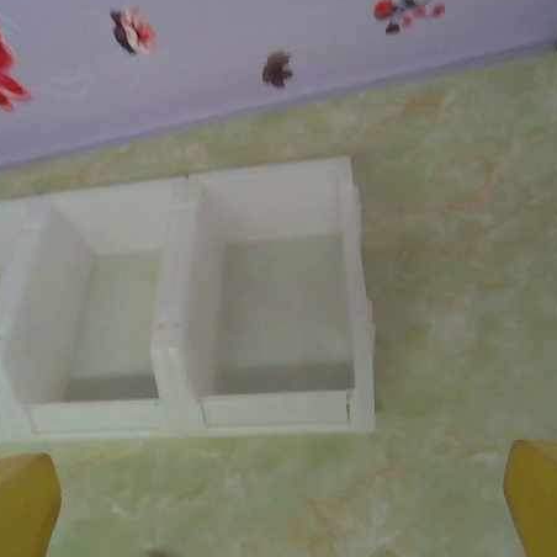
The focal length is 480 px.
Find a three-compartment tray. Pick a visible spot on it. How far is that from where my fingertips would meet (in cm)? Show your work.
Where the fingertips would meet: pixel (279, 469), depth ≈ 9.3 cm
Three-compartment tray: pixel (195, 304), depth ≈ 31.8 cm
Forward = object depth - fingertip depth = 31.8 - 9.3 = 22.5 cm
Right of the fingertips ≈ -5.2 cm
Down from the fingertips ≈ -2.1 cm
Straight-line distance = sqrt(forward^2 + right^2 + down^2) = sqrt(22.5^2 + (-5.2)^2 + (-2.1)^2) = 23.2 cm
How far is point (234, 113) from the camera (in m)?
0.521
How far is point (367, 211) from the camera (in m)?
0.413
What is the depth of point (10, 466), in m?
0.083
